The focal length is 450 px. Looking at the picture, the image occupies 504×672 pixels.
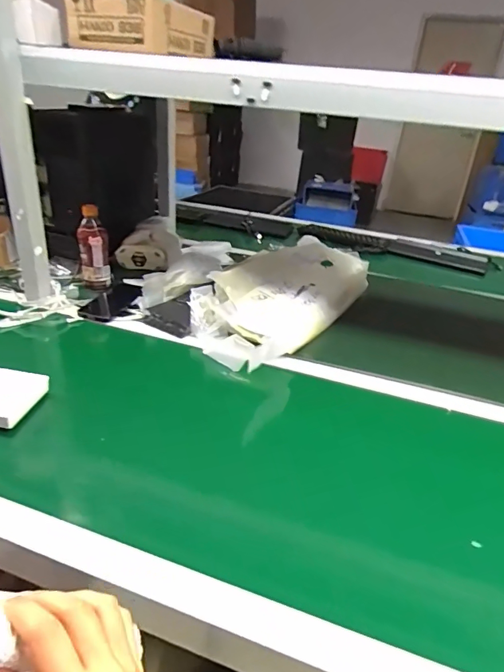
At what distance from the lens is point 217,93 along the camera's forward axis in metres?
0.712

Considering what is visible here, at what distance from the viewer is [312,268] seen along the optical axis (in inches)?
39.52

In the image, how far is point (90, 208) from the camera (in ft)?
3.317

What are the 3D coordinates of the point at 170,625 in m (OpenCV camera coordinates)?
(-0.076, 0.270, 0.421)

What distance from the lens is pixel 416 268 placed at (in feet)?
5.008

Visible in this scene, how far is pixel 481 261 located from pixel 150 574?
1.418 metres

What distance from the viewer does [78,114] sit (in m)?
1.212

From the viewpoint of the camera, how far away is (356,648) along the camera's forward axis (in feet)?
1.289

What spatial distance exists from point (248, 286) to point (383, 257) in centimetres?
82.6

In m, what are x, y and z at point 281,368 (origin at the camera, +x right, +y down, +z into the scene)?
(0.053, 0.058, 0.808)

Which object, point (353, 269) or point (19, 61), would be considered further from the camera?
point (353, 269)

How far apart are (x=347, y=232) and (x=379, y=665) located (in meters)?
1.515

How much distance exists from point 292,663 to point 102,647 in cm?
21.4

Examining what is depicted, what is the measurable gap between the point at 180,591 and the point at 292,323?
0.512 meters

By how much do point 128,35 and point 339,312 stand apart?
75.2 centimetres

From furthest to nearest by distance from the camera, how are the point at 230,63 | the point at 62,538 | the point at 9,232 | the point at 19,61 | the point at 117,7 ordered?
1. the point at 9,232
2. the point at 117,7
3. the point at 19,61
4. the point at 230,63
5. the point at 62,538

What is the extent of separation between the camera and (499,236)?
2291mm

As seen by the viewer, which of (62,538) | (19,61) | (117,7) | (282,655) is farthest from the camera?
(117,7)

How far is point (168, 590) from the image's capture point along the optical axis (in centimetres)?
42.6

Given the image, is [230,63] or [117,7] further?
[117,7]

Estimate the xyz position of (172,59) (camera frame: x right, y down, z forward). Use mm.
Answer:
(-122, -426, 696)

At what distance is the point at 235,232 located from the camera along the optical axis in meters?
1.703

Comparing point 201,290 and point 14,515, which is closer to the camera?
point 14,515
